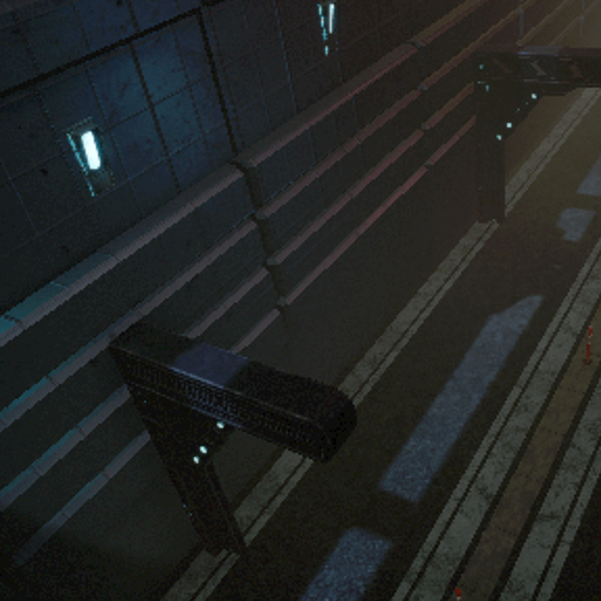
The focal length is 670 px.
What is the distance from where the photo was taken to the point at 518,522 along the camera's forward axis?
443 inches

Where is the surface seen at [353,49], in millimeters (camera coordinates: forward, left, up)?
(12805, -1066, 4772)

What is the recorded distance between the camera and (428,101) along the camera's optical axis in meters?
15.3

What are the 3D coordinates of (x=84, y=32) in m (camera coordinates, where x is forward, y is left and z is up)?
(8.09, 2.46, 3.09)

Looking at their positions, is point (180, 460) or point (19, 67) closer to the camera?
point (19, 67)

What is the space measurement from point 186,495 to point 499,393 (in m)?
6.79

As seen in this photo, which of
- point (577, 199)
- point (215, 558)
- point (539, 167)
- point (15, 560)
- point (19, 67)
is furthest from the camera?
point (539, 167)

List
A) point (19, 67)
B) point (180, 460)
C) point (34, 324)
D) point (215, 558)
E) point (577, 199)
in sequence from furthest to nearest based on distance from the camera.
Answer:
point (577, 199), point (215, 558), point (180, 460), point (34, 324), point (19, 67)

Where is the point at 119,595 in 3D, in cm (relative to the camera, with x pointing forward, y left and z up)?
(1097, 286, -478)

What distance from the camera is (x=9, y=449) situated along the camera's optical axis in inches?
335

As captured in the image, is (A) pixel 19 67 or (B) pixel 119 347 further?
(B) pixel 119 347

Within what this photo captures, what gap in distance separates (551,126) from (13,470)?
21414 mm

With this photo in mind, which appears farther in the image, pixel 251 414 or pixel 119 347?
pixel 119 347

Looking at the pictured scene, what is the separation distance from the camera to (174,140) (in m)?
9.79

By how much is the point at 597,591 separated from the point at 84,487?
7990mm

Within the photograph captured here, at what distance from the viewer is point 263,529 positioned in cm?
1230

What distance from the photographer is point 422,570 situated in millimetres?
10964

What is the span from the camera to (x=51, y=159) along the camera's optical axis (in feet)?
27.4

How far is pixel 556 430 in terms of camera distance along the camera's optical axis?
1268 cm

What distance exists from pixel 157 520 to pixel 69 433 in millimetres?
2764

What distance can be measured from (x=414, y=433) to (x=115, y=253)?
7162mm

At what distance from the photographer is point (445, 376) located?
14.5 meters

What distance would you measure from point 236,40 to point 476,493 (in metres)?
8.72
